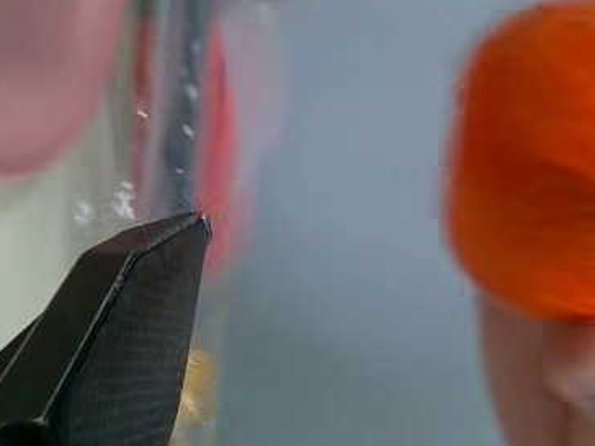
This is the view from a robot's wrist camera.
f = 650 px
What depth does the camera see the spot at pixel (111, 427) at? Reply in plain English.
The depth is 7.0 centimeters.

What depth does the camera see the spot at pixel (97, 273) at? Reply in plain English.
The depth is 7.6 centimeters.

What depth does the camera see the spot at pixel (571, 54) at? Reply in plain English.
The depth is 10.4 centimeters.

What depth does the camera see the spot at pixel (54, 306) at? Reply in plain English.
The depth is 7.2 centimeters.

